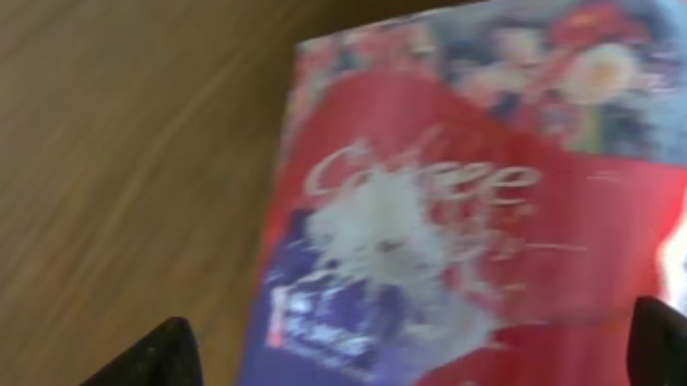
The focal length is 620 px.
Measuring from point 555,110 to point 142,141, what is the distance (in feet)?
0.593

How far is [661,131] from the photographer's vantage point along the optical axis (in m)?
0.115

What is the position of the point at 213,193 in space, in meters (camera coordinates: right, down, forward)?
(-0.049, 0.000, 0.246)

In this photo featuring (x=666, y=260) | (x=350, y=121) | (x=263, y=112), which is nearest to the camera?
(x=666, y=260)

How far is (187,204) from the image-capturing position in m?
0.248

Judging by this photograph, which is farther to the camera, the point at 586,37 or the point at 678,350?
the point at 586,37

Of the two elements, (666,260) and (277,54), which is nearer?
(666,260)

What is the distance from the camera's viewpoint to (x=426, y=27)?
154 millimetres

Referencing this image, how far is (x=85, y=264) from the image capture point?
255 millimetres

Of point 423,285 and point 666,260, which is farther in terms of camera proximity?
point 423,285

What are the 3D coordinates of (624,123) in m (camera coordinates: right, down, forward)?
(0.055, -0.013, 0.118)

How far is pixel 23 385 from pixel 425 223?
0.191m

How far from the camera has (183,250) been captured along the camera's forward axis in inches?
9.69

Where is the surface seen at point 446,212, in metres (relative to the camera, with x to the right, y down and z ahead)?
(0.023, 0.004, 0.139)

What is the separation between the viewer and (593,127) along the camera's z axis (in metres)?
0.120

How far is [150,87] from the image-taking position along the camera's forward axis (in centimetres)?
25.9

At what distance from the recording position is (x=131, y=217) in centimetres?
25.3

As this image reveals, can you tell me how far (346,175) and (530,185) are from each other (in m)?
0.053

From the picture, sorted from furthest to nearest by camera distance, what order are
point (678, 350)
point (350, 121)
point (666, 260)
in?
1. point (350, 121)
2. point (666, 260)
3. point (678, 350)

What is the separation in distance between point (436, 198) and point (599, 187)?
3.7 centimetres

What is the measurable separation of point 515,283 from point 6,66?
0.246m

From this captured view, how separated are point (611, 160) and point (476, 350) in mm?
47

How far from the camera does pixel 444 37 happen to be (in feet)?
0.487
